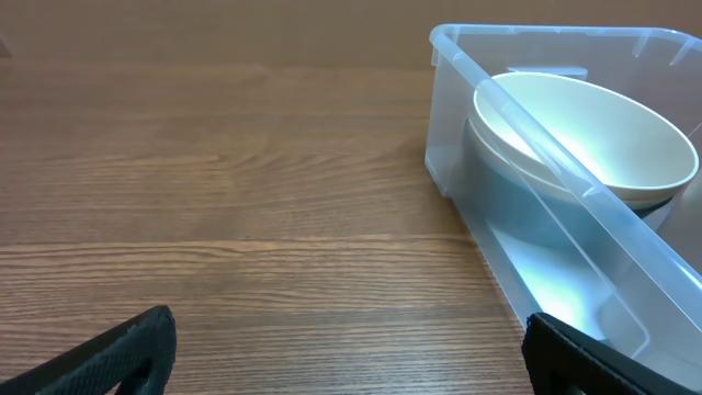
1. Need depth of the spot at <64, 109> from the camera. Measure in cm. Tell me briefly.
It's roughly 43.5cm from the lens.
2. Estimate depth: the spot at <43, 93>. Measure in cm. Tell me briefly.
Roughly 45.9cm from the viewpoint.
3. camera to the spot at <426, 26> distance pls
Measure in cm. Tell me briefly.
About 55.9cm from the camera.
